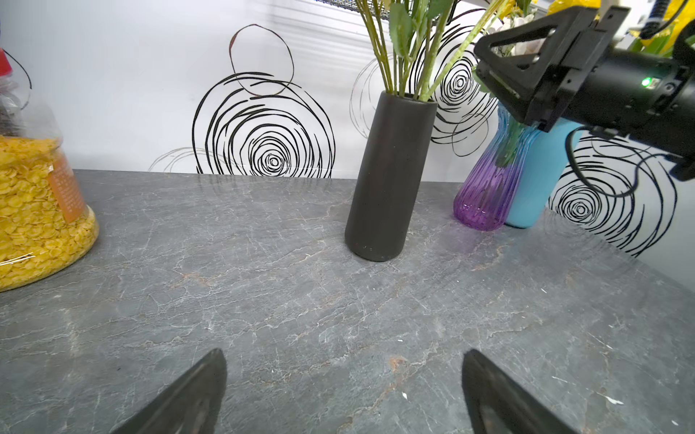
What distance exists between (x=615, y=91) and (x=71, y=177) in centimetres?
53.8

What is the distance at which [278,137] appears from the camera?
564 mm

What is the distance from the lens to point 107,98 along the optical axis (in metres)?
0.44

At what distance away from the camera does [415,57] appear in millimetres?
239

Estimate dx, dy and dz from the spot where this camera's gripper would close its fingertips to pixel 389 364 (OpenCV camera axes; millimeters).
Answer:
(45, 87, 152)

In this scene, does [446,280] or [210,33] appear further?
[210,33]

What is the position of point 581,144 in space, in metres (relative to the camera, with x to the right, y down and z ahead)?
(0.634, -0.190, 0.652)

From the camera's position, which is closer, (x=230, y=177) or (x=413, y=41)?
(x=413, y=41)

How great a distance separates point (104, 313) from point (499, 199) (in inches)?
23.97

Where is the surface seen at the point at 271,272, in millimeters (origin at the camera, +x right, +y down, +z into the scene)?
(-97, 65, 318)

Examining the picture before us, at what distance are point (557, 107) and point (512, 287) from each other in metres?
0.26

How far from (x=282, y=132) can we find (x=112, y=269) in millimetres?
391

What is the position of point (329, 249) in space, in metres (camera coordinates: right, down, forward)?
(-0.024, 0.043, 0.379)

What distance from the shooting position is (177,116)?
1.598 ft

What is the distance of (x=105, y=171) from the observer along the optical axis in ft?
1.49

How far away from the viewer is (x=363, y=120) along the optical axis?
60.5cm

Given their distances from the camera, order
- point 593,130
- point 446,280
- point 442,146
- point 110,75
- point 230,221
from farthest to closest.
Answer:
1. point 442,146
2. point 110,75
3. point 230,221
4. point 446,280
5. point 593,130

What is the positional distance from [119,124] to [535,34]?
0.65m

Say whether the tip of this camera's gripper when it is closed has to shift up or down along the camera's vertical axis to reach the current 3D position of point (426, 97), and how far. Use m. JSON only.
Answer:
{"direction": "up", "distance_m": 0.178}

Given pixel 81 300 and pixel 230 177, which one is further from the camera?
pixel 230 177

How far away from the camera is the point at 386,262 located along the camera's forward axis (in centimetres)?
37.5

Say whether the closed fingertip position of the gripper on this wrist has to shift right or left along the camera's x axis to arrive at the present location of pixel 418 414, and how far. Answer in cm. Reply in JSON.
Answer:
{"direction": "right", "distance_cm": 6.4}

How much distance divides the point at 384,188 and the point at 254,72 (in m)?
0.38

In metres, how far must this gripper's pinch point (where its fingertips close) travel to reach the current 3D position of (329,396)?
0.15

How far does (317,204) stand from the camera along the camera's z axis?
0.48 m

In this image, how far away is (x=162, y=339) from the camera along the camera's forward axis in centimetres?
22.8

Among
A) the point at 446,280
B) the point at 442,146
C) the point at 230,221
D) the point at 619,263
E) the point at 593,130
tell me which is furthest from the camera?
the point at 442,146
